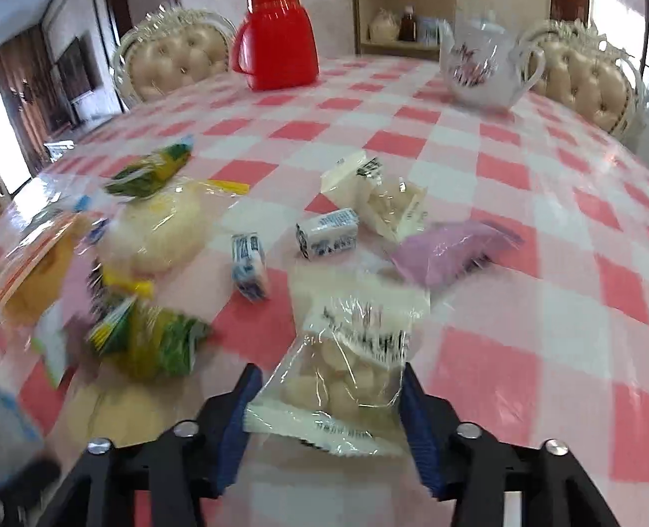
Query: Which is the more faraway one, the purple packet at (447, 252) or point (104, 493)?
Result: purple packet at (447, 252)
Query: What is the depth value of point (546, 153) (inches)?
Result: 11.5
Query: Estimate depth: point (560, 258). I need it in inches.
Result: 6.7
